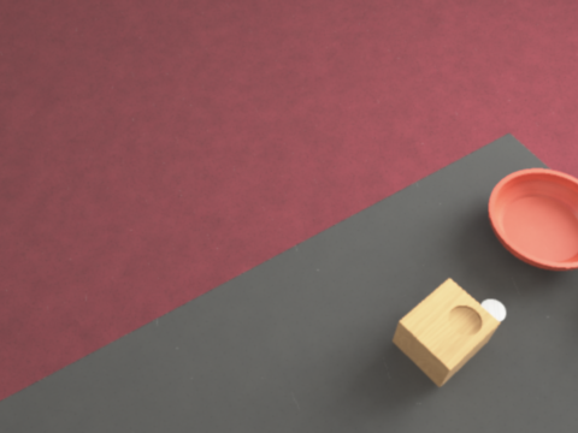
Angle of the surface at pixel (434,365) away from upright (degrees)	1°
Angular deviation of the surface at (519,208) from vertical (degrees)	90°
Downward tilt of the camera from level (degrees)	55°
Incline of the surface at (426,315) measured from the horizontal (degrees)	0°
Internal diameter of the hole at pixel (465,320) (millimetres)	29 millimeters
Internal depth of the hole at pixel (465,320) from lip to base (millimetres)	4 millimeters
